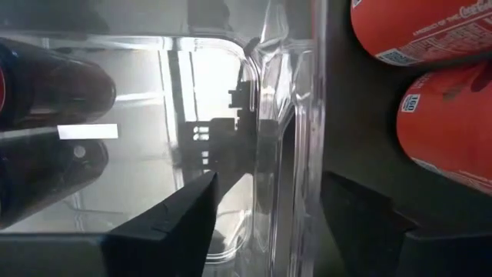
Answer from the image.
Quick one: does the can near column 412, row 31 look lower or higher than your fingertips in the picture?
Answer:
The can near column 412, row 31 is higher in the picture.
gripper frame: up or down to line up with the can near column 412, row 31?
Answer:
Go up.
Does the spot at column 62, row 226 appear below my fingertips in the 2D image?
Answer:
Yes.
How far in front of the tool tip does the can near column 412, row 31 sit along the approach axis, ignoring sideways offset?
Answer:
The can near column 412, row 31: 0.016 m.
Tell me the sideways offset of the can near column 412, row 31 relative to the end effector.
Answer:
0.058 m right or so.
